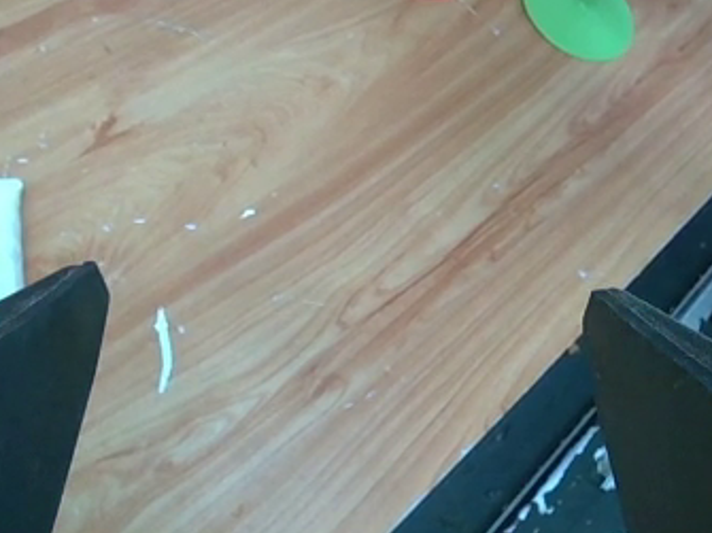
I'm wondering how far the point at (470, 517) is from the point at (608, 413). Use centimeters. Tell me briefly.

About 22.0cm, straight-line.

So how far away from us is the point at (470, 517) in this picture? Use centimeters. Tell me briefly.

Estimated at 34.4cm.

Order the point at (568, 302) and the point at (139, 430) by distance to the camera: which is closest? Answer in a sentence.

I'd say the point at (139, 430).

Find the real distance, not the image one, between the point at (304, 22) and the point at (568, 302). Use centimeters. Tell me briefly.

Somewhere around 19.1cm.

